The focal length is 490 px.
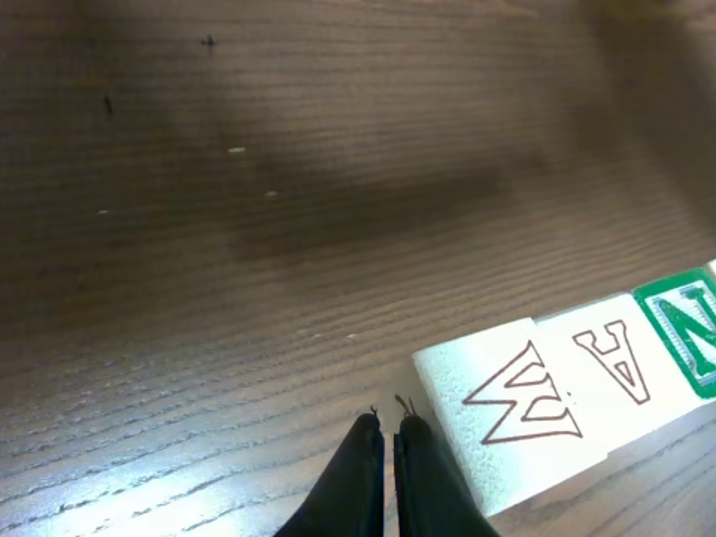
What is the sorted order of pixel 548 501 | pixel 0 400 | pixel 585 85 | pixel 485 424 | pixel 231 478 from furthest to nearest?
1. pixel 585 85
2. pixel 548 501
3. pixel 231 478
4. pixel 0 400
5. pixel 485 424

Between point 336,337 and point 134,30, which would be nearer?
point 134,30

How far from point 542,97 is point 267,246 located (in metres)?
0.156

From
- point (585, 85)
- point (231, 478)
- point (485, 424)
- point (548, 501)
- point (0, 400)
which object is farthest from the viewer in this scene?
point (585, 85)

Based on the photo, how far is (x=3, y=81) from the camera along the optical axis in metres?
0.135

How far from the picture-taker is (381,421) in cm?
18.4

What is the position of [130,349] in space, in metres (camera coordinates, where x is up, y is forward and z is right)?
(-0.024, 0.147, -0.067)

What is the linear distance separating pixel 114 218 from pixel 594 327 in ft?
0.434

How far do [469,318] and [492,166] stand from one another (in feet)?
0.227

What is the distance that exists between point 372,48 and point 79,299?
13.4cm

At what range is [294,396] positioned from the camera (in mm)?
169

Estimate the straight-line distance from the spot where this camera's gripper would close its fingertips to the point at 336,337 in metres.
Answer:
0.084

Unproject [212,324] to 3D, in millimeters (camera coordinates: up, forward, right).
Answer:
(-18, 158, -46)

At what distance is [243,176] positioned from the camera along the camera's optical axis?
0.536 feet

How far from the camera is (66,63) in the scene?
14.1cm

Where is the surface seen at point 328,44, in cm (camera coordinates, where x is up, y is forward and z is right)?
(8.3, 17.9, -1.0)

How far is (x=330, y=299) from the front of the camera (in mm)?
177

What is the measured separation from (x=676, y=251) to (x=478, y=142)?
6.52 inches

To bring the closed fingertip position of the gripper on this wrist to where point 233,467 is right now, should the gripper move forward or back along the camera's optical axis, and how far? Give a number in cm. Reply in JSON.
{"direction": "forward", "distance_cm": 6.4}

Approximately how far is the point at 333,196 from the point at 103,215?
0.241 feet

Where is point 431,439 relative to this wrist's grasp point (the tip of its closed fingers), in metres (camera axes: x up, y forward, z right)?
(0.005, -0.015, 0.007)

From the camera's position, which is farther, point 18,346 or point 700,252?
point 700,252

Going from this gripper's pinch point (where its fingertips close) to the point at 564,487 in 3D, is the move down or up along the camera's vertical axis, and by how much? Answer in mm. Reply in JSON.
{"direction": "down", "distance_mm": 73}

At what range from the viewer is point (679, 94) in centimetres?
29.0

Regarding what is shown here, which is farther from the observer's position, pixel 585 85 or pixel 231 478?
pixel 585 85

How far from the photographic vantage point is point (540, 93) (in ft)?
0.756

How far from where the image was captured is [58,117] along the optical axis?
0.460 ft
